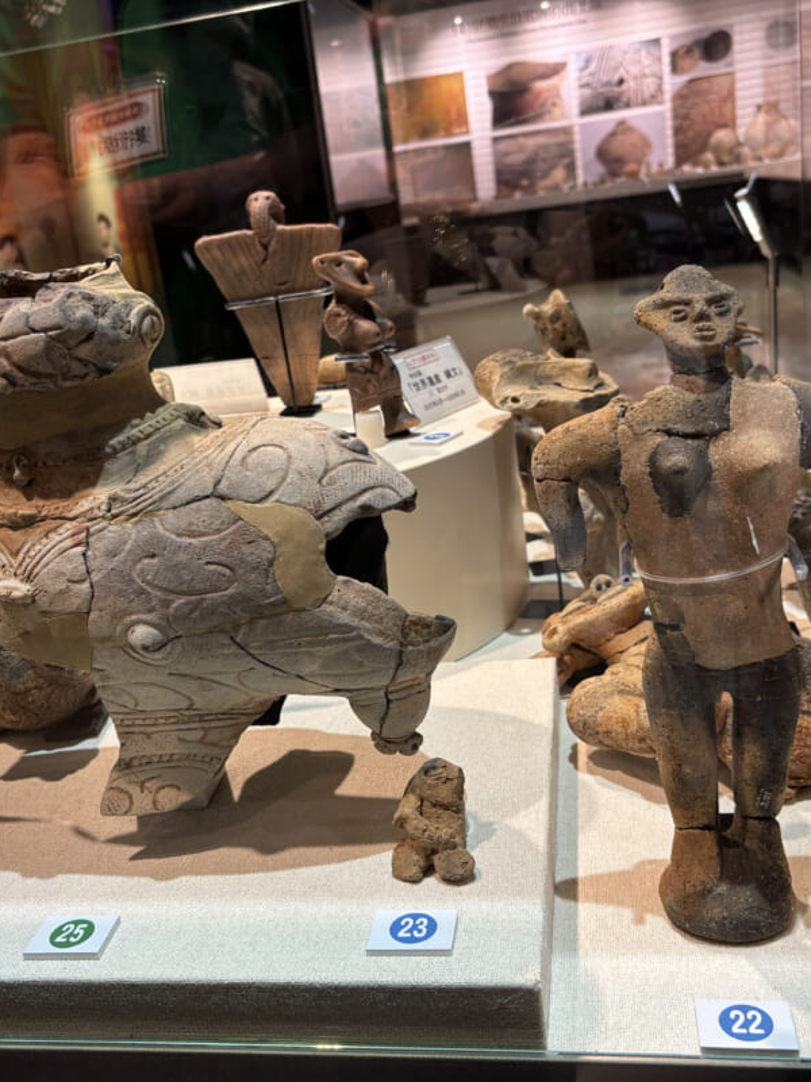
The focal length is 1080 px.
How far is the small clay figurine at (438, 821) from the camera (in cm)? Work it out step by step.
Edges: (442, 758), (442, 881)
Real size ≈ 6.3 cm
Size in the image = 881 − 758 = 123 px
Distance from the camera = focal length × real size ÷ size in the image = 1080 × 6.3 ÷ 123 = 55.3 cm
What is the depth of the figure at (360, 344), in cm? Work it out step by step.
Edges: (333, 252), (396, 437)
Real size ≈ 16.5 cm
Size in the image = √((396 − 333)² + (437 − 252)²) = 195 px
Distance from the camera = focal length × real size ÷ size in the image = 1080 × 16.5 ÷ 195 = 91.4 cm
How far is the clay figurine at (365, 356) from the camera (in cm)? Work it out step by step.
Edges: (333, 252), (396, 436)
Real size ≈ 16.6 cm
Size in the image = √((396 − 333)² + (436 − 252)²) = 194 px
Distance from the camera = focal length × real size ÷ size in the image = 1080 × 16.6 ÷ 194 = 92.4 cm
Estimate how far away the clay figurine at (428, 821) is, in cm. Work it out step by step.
Edges: (443, 758), (442, 882)
Real size ≈ 6.3 cm
Size in the image = √((443 − 442)² + (882 − 758)²) = 124 px
Distance from the camera = focal length × real size ÷ size in the image = 1080 × 6.3 ÷ 124 = 54.9 cm
